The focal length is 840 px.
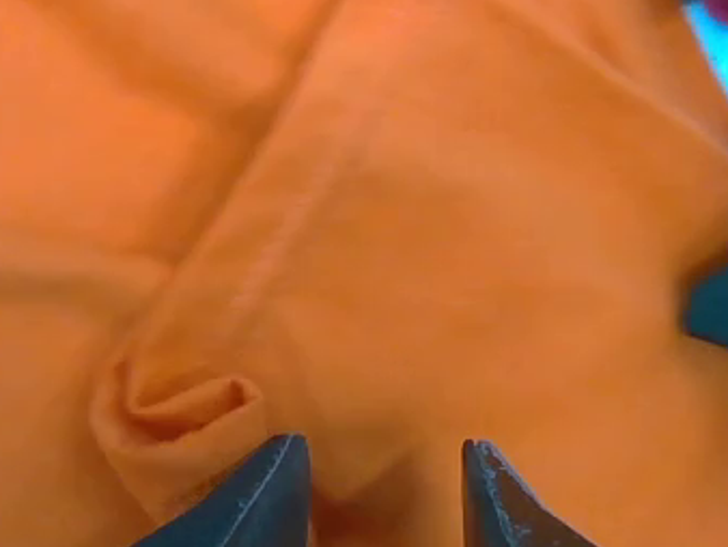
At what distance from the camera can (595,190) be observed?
19.4cm

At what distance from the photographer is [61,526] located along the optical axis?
14.3cm

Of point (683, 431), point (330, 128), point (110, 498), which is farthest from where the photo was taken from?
point (683, 431)

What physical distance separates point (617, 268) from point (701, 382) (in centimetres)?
3.6

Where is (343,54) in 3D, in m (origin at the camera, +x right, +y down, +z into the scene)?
(-0.004, -0.045, 0.175)

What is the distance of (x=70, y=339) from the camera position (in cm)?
15.0

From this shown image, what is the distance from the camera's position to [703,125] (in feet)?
0.702

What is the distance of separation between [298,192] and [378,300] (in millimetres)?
26

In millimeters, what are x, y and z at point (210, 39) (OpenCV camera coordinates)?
(-30, -45, 168)

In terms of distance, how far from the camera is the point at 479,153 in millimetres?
183

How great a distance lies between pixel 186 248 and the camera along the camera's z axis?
0.161 metres

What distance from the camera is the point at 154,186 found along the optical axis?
16.1 cm

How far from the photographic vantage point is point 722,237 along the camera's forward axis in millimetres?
203

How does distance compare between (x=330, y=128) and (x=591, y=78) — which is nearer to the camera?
(x=330, y=128)

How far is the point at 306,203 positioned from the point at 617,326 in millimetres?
76

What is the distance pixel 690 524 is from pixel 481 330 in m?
0.072

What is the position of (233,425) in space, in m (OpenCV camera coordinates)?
(-0.023, 0.027, 0.151)

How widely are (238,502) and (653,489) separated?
0.388 feet

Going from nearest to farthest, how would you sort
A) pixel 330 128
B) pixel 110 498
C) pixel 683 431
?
pixel 110 498
pixel 330 128
pixel 683 431

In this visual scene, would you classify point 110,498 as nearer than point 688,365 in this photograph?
Yes

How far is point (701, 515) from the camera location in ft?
0.632

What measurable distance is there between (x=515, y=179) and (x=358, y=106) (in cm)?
3.9

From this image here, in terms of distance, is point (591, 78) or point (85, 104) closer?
point (85, 104)
